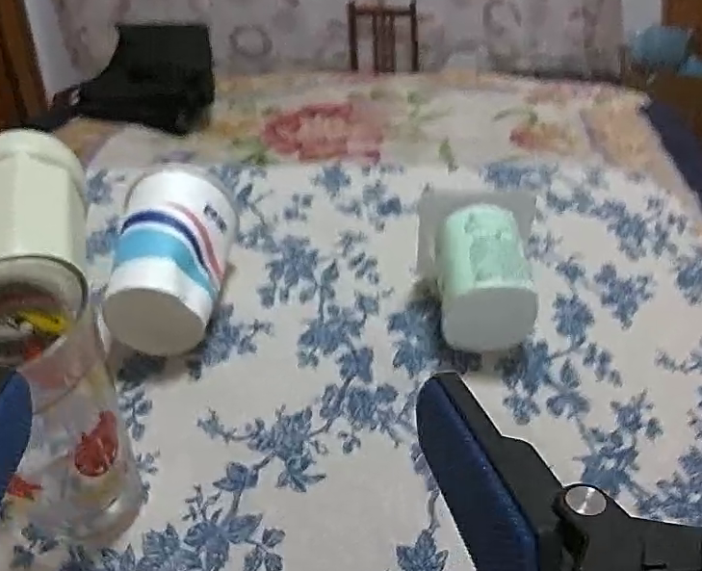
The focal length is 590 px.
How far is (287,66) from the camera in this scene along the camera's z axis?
2.086 meters

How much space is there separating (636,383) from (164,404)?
0.228 metres

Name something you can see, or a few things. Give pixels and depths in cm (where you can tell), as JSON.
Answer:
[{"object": "clear glass", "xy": [39, 399]}, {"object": "floral bed", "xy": [289, 542], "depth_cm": 21.2}]

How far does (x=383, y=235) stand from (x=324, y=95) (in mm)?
1054

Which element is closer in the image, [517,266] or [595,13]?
[517,266]

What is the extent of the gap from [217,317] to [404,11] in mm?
1903

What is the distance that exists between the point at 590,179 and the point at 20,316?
0.391m

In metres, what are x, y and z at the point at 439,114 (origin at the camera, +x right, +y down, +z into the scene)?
(0.198, -0.358, 1.227)

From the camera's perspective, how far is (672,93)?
5.091 feet

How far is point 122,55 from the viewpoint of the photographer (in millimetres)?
1271

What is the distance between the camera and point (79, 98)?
1220mm

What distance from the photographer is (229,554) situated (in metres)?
0.206

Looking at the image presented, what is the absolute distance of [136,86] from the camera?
120.8cm

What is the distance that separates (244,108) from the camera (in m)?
1.306

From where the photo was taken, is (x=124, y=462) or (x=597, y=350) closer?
(x=124, y=462)

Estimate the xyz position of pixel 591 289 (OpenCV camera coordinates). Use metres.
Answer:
(0.141, 0.005, 0.325)

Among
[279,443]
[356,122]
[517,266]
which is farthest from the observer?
[356,122]

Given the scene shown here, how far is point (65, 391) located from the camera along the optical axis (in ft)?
0.519
